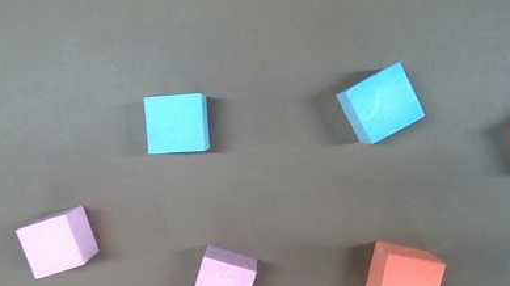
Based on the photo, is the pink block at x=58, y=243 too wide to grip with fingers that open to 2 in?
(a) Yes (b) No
a
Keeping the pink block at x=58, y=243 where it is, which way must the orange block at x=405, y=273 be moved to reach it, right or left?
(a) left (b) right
a
